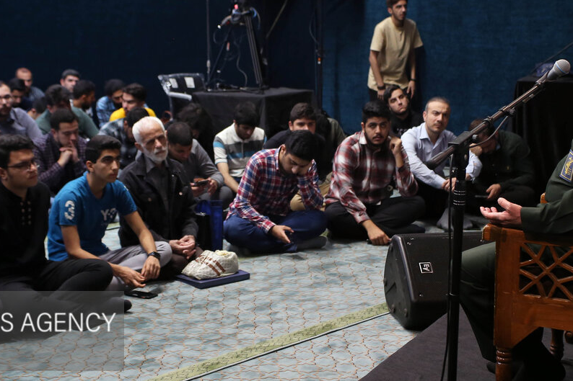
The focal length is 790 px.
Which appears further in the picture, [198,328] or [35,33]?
[35,33]

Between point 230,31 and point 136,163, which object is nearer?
point 136,163

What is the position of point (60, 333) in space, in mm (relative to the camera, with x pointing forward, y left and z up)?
(3559, 1014, -645)

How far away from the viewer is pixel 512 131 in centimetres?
586

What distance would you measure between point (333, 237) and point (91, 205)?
6.15 ft

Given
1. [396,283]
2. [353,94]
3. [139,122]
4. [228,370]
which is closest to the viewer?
[228,370]

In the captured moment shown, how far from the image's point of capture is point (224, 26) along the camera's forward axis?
8172mm

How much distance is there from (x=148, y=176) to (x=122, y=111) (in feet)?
7.80

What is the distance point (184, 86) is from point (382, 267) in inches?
144

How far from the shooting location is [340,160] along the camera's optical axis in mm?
5150

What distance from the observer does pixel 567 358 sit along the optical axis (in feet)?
9.63

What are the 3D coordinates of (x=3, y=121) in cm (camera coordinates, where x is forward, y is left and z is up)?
(588, 213, 52)

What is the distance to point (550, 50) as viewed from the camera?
6.45 metres

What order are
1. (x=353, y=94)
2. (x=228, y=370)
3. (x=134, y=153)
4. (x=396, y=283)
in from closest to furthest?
1. (x=228, y=370)
2. (x=396, y=283)
3. (x=134, y=153)
4. (x=353, y=94)

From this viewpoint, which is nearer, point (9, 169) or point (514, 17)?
point (9, 169)

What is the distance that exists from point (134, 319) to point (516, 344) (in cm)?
187

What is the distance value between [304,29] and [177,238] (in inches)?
157

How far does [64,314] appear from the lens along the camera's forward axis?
3.58m

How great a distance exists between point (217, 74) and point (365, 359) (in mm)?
5537

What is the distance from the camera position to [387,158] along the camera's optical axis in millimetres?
5190

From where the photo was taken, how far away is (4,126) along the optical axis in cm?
586

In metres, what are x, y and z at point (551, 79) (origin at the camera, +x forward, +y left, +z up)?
(2.14, -0.71, 0.30)

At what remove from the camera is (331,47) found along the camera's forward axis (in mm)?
7796
